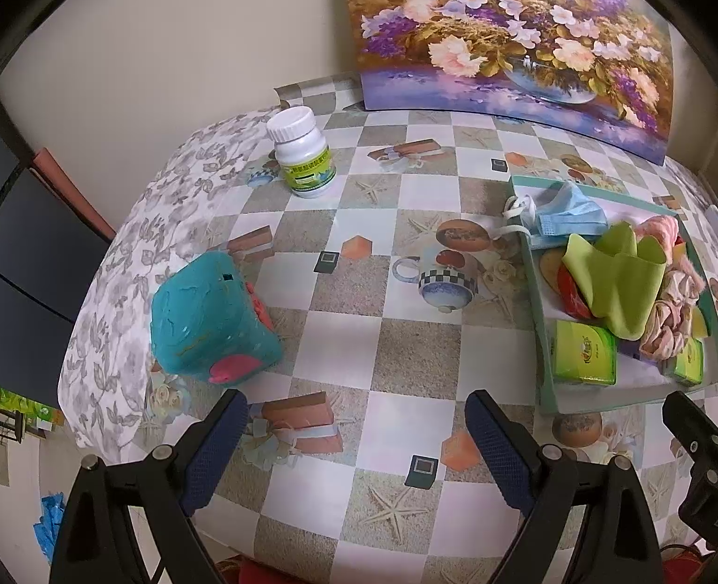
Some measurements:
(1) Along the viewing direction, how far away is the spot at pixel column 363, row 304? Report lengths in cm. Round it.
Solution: 25 cm.
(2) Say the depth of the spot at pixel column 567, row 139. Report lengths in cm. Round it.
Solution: 32 cm.
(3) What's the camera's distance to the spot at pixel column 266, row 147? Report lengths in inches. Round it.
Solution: 17 in.
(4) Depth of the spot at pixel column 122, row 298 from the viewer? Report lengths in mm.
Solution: 332 mm.
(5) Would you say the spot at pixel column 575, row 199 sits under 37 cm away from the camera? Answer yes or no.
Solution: Yes.
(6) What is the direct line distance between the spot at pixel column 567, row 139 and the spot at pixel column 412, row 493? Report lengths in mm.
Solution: 510 mm.
